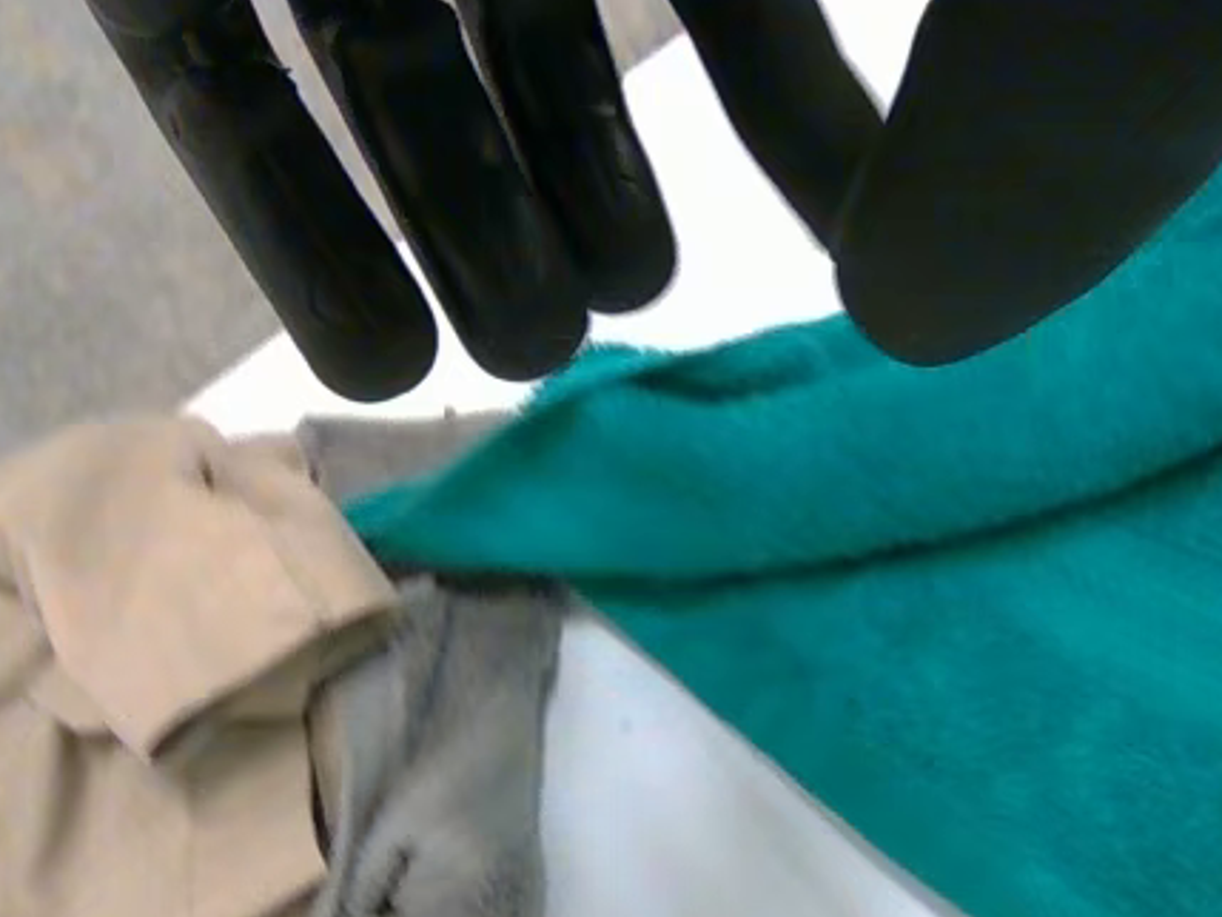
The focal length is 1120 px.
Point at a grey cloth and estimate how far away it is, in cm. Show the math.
Position in the image: (428, 736)
Edge pixels: (321, 811), (536, 838)
Size in pixels = sqrt((536 - 321)**2 + (838 - 811)**2) = 217 px
True size ~ 5.5 cm
Distance = focal length * true size / size in pixels = 1120 * 5.5 / 217 = 28.4 cm
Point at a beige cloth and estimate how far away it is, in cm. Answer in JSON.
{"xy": [38, 850], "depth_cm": 30.1}
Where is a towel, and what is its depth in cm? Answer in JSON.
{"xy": [1157, 613], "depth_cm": 27.0}
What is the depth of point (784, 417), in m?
0.314
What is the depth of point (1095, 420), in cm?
29.2
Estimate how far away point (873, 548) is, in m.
0.315
